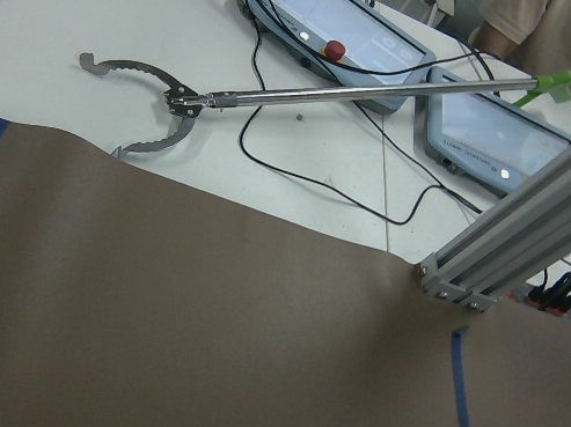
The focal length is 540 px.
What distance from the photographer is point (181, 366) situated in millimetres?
350

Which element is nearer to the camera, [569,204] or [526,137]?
[569,204]

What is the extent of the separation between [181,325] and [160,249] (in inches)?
2.38

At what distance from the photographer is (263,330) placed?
1.283ft

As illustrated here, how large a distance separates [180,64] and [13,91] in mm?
210

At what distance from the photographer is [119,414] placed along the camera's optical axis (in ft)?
1.04

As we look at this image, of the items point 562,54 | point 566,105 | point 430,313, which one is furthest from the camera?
point 562,54

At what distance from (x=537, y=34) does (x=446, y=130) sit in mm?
577

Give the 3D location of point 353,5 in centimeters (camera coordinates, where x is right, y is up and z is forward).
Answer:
(11.5, 35.1, 90.7)

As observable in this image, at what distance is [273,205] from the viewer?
2.000ft

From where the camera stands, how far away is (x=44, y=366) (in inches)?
12.39

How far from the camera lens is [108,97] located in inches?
23.49

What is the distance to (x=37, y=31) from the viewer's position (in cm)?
61.0

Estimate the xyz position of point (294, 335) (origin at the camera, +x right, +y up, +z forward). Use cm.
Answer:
(0.7, -9.0, 40.1)

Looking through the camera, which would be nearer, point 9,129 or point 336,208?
point 9,129

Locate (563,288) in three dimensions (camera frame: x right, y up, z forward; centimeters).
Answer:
(32.5, -8.8, 64.1)

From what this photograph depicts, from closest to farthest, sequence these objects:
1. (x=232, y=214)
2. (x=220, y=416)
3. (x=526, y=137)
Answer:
(x=220, y=416)
(x=232, y=214)
(x=526, y=137)

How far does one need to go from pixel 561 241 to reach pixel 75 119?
1.536 feet

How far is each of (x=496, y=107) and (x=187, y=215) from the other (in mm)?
674

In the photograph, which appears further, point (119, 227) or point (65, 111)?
point (65, 111)

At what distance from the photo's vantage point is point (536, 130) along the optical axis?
0.92 m

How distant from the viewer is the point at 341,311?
430 mm

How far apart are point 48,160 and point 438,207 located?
510 millimetres
